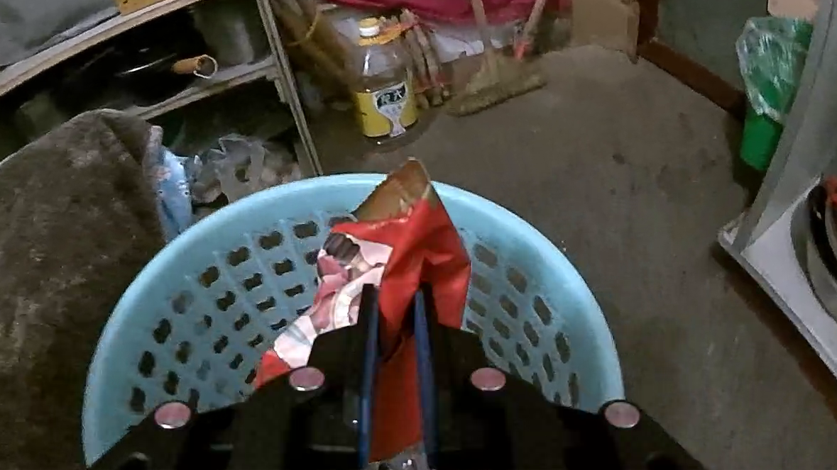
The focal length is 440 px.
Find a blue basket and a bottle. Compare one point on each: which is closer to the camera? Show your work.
Blue basket: pixel (189, 331), depth ≈ 24.0 cm
Bottle: pixel (383, 98), depth ≈ 105.8 cm
Compare the depths: 24.0 < 105.8
Closer to the camera: blue basket
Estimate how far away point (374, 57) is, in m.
1.040
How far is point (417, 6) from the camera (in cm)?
122.1
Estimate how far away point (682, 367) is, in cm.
59.5
